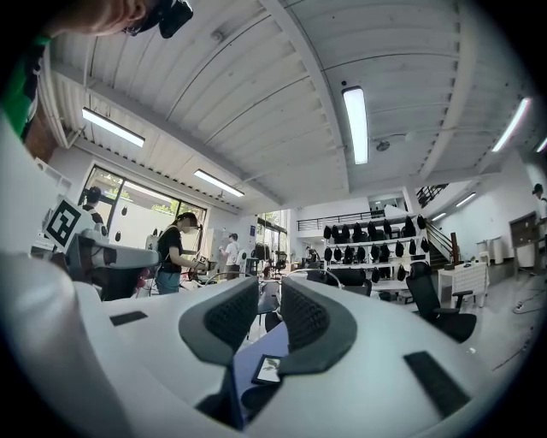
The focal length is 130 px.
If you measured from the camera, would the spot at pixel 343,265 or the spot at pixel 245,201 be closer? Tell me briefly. Going with the spot at pixel 343,265.
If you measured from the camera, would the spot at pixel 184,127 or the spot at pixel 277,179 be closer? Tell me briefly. Going with the spot at pixel 184,127.
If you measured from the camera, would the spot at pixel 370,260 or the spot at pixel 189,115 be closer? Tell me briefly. Going with the spot at pixel 189,115.
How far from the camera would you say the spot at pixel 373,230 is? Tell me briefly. Roughly 2.09 m.
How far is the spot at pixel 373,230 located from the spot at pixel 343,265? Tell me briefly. Roughly 0.90 m in a straight line.
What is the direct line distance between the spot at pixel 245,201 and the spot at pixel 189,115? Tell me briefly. ~3.10 m
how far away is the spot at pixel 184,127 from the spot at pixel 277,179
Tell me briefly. Straight line: 2.12 m.
